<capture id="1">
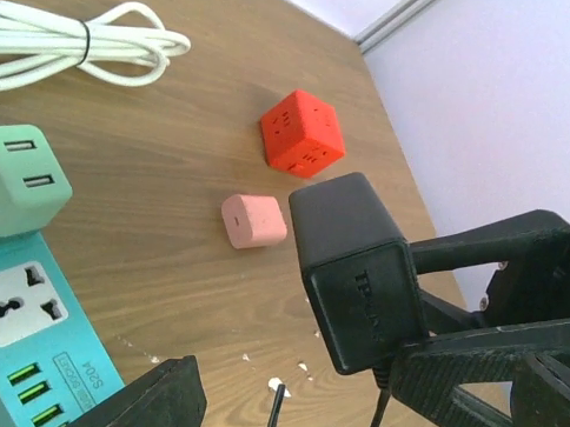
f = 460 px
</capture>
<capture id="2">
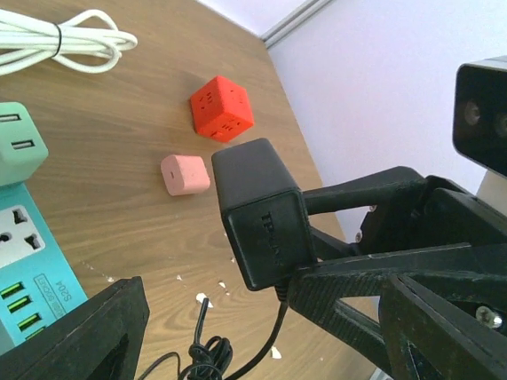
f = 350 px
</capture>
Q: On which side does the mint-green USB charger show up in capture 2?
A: Left.
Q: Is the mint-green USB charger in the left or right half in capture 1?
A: Left.
